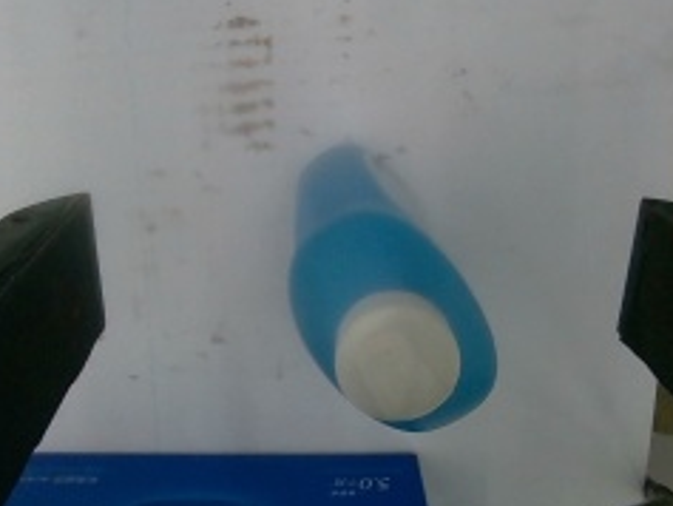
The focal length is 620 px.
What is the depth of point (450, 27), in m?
0.328
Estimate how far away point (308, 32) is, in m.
0.331
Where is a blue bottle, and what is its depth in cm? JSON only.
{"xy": [387, 314], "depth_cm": 15.5}
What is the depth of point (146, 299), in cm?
36.2
